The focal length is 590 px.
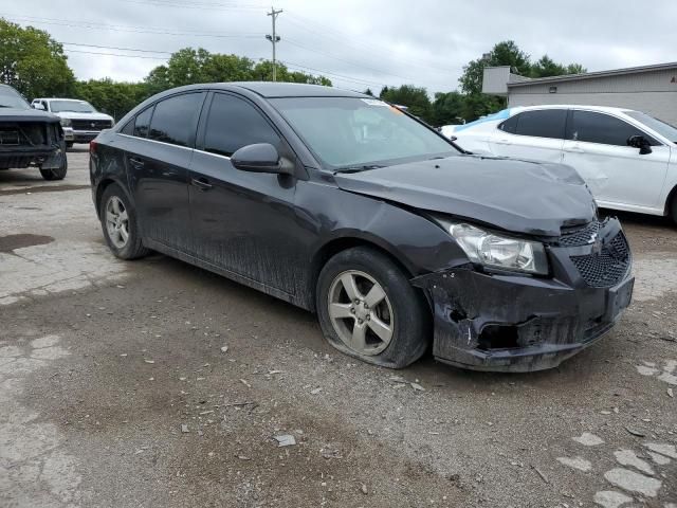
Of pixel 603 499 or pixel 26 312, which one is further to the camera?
pixel 26 312

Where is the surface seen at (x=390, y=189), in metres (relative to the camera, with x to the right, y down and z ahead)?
(0.30, -0.36, 3.32)

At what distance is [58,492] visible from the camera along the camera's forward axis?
2.40 metres

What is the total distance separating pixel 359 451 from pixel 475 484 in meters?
0.53

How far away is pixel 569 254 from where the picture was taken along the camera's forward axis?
9.99 ft

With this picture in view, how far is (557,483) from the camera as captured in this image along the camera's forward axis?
2477 mm

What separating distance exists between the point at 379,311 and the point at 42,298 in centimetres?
283

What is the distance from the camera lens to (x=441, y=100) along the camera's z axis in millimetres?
77312

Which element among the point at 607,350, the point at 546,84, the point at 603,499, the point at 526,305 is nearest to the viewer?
the point at 603,499

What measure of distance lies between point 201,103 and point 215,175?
0.73 metres

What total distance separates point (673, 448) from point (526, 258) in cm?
109

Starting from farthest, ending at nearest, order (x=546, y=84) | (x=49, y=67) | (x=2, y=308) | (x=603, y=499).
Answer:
(x=49, y=67) > (x=546, y=84) > (x=2, y=308) > (x=603, y=499)

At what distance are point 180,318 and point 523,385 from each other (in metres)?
2.41

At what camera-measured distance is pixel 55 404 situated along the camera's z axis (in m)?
3.09

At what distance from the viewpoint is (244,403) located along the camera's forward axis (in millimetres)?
3090

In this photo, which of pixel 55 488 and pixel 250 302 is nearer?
pixel 55 488

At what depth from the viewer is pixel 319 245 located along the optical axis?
11.7ft

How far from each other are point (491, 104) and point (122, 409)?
192 feet

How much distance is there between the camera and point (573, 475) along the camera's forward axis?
2.52 m

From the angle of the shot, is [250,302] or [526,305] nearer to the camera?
[526,305]

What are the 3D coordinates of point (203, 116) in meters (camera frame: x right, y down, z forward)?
(-1.04, -1.06, 4.55)

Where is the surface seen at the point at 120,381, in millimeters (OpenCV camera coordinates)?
(-1237, 722, 3336)

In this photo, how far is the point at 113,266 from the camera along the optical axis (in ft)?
18.1
